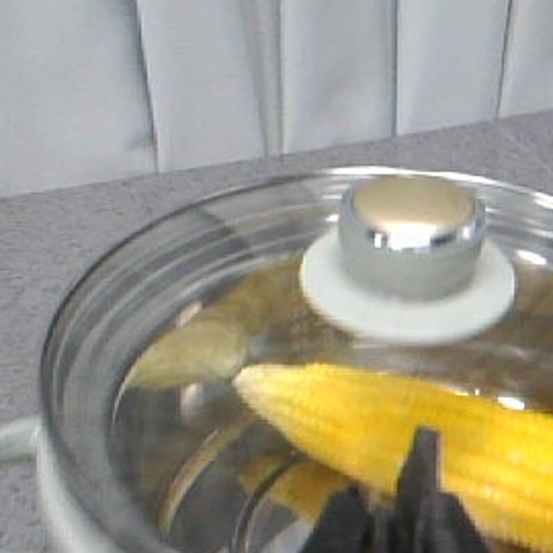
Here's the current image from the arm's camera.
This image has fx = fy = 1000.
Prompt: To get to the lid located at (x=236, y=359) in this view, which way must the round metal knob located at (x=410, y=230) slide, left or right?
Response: Left.

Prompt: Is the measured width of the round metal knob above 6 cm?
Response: No.

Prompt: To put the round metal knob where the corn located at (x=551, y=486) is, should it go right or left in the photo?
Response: Right.

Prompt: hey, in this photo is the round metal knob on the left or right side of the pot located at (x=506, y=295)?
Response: Left.

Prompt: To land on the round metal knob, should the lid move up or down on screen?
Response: Up.

